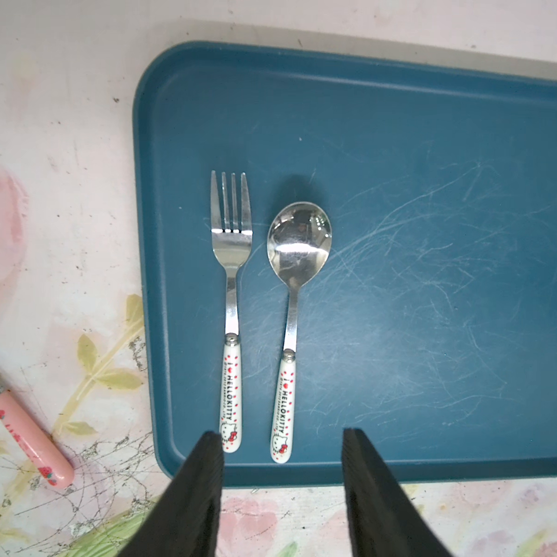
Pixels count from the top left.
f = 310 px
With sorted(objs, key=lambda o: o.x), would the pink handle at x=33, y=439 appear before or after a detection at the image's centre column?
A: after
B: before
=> B
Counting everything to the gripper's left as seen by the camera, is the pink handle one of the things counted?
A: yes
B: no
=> A
